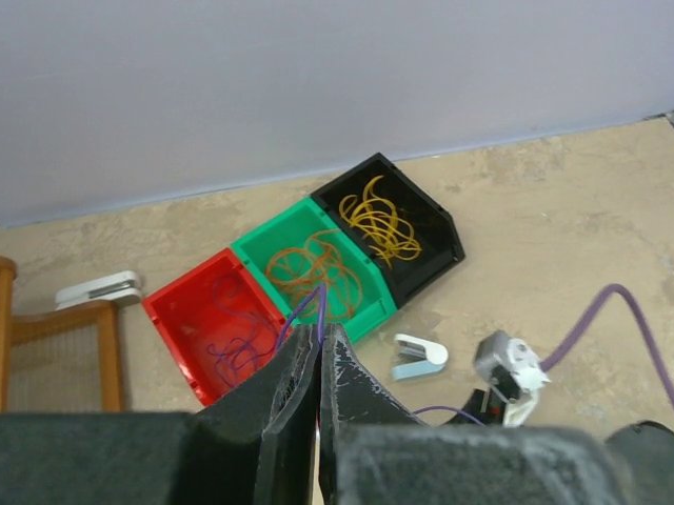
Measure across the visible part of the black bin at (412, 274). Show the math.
Actual size ≈ 18.2 cm
Edges: (352, 169), (437, 278)
Size in the image = √((437 − 352)² + (278 − 169)²) = 138 px
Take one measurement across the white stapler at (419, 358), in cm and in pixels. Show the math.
Actual size ≈ 4.4 cm
Edges: (419, 376), (421, 338)
Size in the image = √((421 − 419)² + (376 − 338)²) = 38 px
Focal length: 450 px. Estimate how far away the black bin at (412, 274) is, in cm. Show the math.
Distance from the camera = focal length × actual size ÷ size in the image = 450 × 18.2 ÷ 138 = 59.3 cm
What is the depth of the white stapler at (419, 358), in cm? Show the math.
Distance from the camera = focal length × actual size ÷ size in the image = 450 × 4.4 ÷ 38 = 52.1 cm
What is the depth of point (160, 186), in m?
0.677
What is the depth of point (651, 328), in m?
0.574
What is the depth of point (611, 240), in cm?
64.1
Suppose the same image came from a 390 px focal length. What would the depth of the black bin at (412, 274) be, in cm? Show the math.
Distance from the camera = focal length × actual size ÷ size in the image = 390 × 18.2 ÷ 138 = 51.4 cm
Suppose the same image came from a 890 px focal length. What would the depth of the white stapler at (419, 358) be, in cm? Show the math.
Distance from the camera = focal length × actual size ÷ size in the image = 890 × 4.4 ÷ 38 = 103.1 cm
